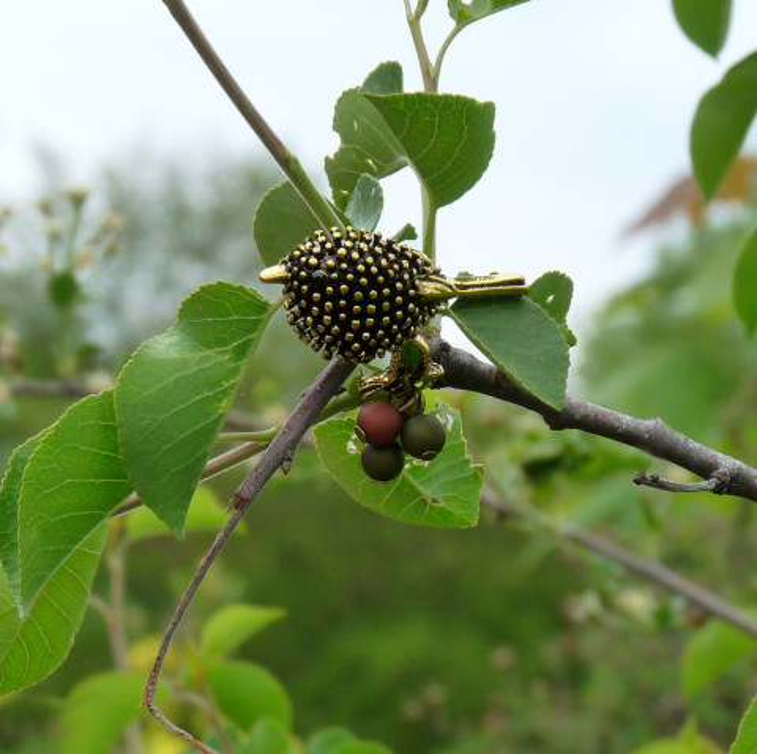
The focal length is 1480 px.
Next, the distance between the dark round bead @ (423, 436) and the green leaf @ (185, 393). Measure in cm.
roughly 4.9 centimeters

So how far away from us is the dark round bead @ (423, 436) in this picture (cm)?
roughly 25.7 centimeters

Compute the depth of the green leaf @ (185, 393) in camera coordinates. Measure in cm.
roughly 22.7 centimeters

